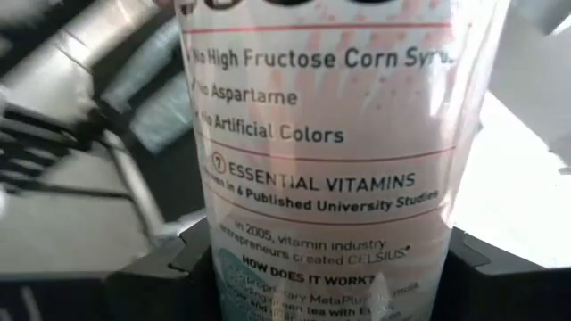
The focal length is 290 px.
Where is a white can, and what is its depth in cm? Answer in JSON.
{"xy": [340, 83], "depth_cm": 4.3}
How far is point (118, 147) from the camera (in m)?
2.39
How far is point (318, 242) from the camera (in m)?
0.05
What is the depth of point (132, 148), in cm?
239.9
